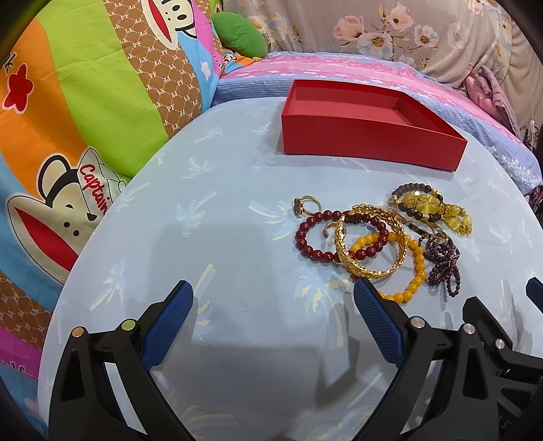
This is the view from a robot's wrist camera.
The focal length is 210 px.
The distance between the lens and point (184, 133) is 31.9 cm.
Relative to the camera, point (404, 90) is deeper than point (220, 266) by 23.8 cm.
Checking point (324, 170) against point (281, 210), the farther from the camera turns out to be point (324, 170).
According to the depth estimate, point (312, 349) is 10.2 cm from the camera.
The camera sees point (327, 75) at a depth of 45.2 cm.
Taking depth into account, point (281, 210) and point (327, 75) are 49.4 cm apart.
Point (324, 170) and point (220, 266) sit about 14.0 cm from each other.
